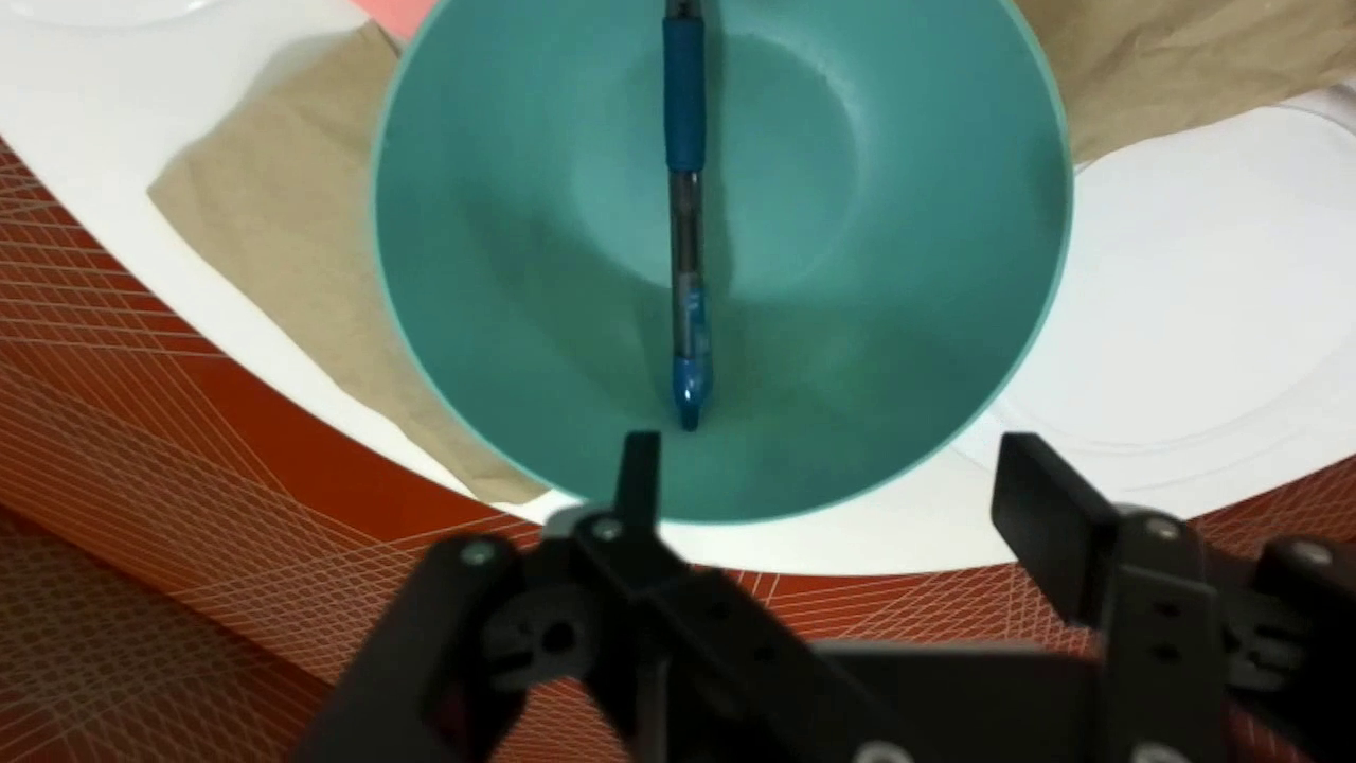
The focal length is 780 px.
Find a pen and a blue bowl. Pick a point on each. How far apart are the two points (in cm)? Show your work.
Pen: pixel (684, 107), depth ≈ 21.5 cm
Blue bowl: pixel (476, 264), depth ≈ 22.3 cm
Difference across the image ≈ 7.3 cm
Depth difference = 22.3 − 21.5 = 0.8 cm
Straight-line distance = √(difference across the image² + depth difference²) = √(7.3² + 0.8²) = 7.3 cm
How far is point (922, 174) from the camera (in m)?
0.225
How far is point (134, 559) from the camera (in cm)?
68.9
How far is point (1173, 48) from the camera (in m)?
0.220
